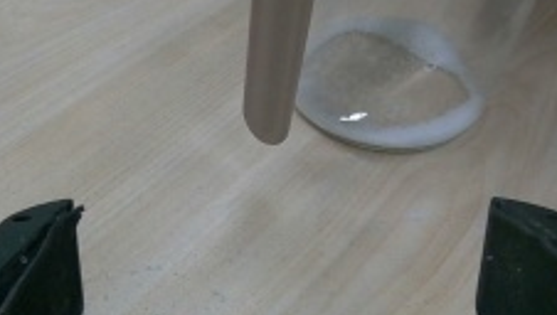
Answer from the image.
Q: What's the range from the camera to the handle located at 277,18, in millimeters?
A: 134 millimeters
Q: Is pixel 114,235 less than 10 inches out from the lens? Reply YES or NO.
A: YES
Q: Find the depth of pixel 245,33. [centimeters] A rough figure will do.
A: 24 centimeters
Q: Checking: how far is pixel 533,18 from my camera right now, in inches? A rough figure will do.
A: 10 inches
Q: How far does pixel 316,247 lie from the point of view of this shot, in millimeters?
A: 168 millimeters
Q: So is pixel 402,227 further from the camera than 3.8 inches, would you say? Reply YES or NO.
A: YES
